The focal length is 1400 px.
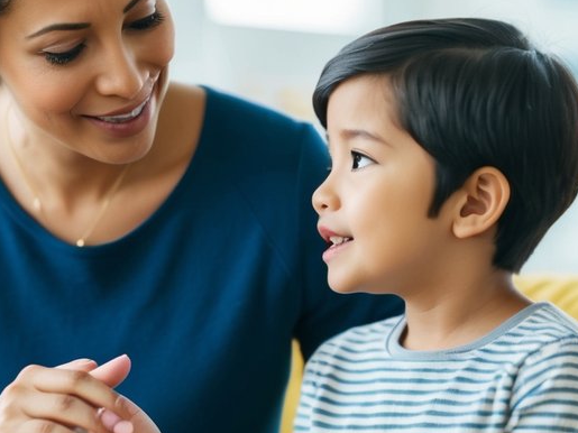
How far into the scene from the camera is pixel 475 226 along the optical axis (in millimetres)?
1265

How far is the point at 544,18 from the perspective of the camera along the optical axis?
14.0 feet

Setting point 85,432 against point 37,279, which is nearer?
point 85,432

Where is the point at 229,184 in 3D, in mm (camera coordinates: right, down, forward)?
(-65, -35, 1534)

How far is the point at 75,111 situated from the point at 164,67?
0.11 meters

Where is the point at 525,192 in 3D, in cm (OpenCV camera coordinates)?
(21, -2, 127)

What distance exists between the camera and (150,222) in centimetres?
151

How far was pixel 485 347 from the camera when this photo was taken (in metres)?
1.26

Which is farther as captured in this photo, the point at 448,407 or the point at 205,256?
the point at 205,256

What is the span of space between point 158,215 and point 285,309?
0.56ft

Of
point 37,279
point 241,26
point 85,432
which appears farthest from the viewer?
point 241,26

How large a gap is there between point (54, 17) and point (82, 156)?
0.23 m

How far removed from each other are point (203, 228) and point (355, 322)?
19cm

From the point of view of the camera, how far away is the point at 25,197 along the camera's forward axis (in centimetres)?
154

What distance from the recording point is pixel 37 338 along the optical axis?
147 centimetres

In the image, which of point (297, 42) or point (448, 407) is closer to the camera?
point (448, 407)

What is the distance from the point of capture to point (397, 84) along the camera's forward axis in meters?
1.28

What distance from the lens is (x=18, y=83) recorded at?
1.41m

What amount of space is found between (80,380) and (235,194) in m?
0.41

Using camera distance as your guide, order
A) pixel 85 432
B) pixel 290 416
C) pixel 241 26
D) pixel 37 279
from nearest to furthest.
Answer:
1. pixel 85 432
2. pixel 37 279
3. pixel 290 416
4. pixel 241 26

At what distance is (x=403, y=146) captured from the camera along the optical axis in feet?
4.18

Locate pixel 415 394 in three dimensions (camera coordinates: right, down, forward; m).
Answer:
(0.11, 0.16, 1.28)

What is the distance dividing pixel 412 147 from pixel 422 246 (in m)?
0.09
